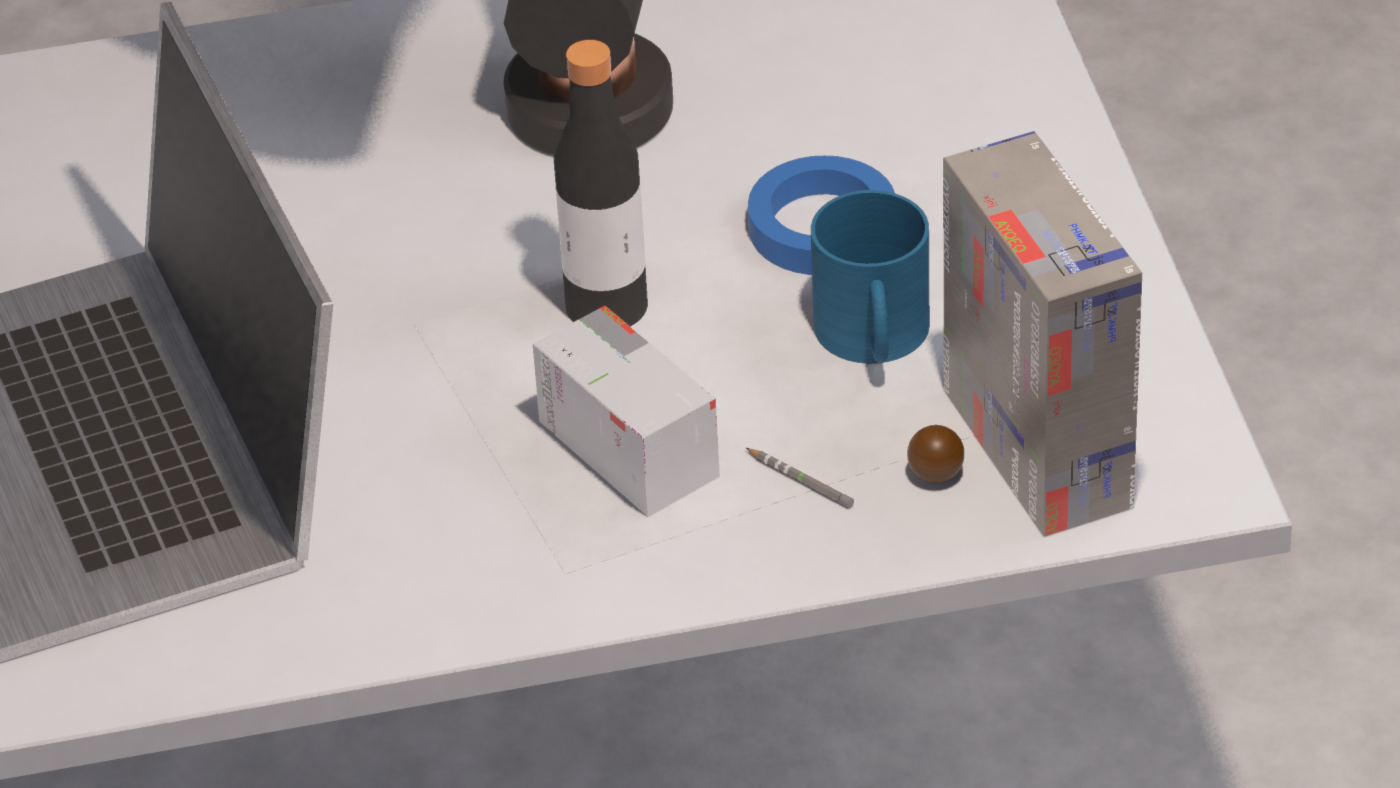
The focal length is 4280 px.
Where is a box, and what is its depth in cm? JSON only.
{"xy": [1041, 331], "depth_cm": 279.6}
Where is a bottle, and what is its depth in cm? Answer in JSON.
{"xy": [599, 196], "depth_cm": 299.9}
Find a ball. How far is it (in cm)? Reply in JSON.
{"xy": [935, 453], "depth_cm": 292.8}
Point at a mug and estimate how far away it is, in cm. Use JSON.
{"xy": [870, 276], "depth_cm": 299.3}
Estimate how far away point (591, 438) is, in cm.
295.8
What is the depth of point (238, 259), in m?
2.934
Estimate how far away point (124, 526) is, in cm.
293.9
